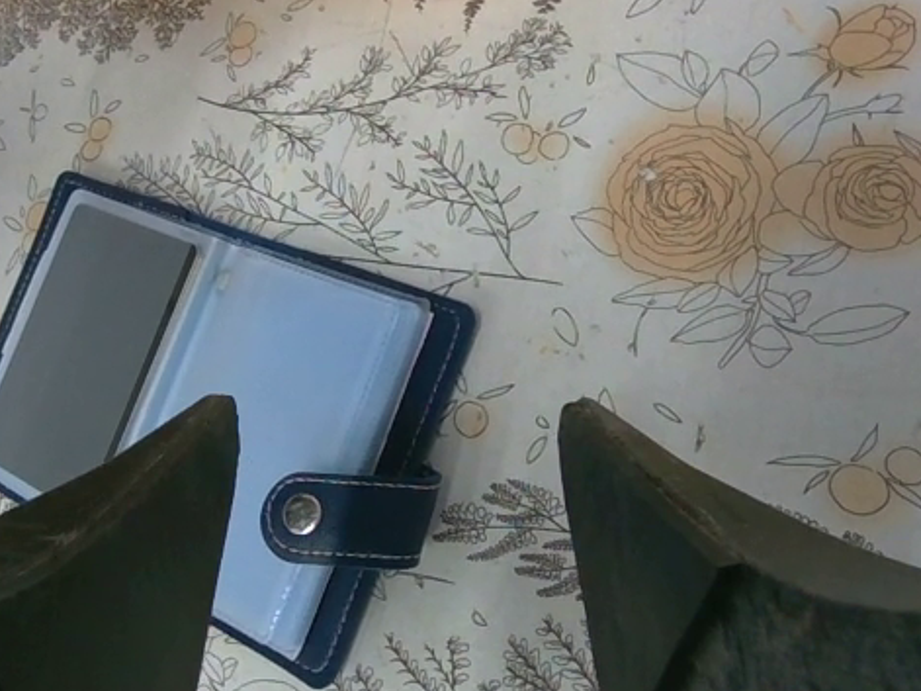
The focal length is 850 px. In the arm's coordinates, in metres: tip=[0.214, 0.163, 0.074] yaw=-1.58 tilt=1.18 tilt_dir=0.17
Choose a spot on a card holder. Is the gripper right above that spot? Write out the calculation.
Card holder: at (268, 325)
Spot straight below the gripper: (510, 458)
Offset right in the image ≈ -0.064 m
Offset up in the image ≈ 0.038 m
Image right, in the arm's axes = (cos(yaw), sin(yaw)) = (cos(-1.58), sin(-1.58)) = (-0.009, -1.000)
Image up, in the arm's axes = (-sin(yaw), cos(yaw)) = (1.000, -0.009)
Move = offset right * image right + offset up * image up = -0.064 * (-0.009, -1.000) + 0.038 * (1.000, -0.009) = (0.039, 0.064) m
Goal = tip + move = (0.214, 0.163) + (0.039, 0.064) = (0.253, 0.227) m
Length of the move = sqrt(0.039^2 + 0.064^2) = 0.075 m
Lined up (within 0.02 m)? 0.075 >= 0.02, so no
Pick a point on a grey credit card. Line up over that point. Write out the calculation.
Grey credit card: at (120, 267)
Spot straight below the gripper: (510, 458)
Offset right in the image ≈ -0.118 m
Offset up in the image ≈ 0.062 m
Image right, in the arm's axes = (cos(yaw), sin(yaw)) = (cos(-1.58), sin(-1.58)) = (-0.009, -1.000)
Image up, in the arm's axes = (-sin(yaw), cos(yaw)) = (1.000, -0.009)
Move = offset right * image right + offset up * image up = -0.118 * (-0.009, -1.000) + 0.062 * (1.000, -0.009) = (0.063, 0.117) m
Goal = tip + move = (0.214, 0.163) + (0.063, 0.117) = (0.277, 0.280) m
Length of the move = sqrt(0.063^2 + 0.117^2) = 0.133 m
Lined up to begin with (within 0.02 m)? 0.133 >= 0.02, so no
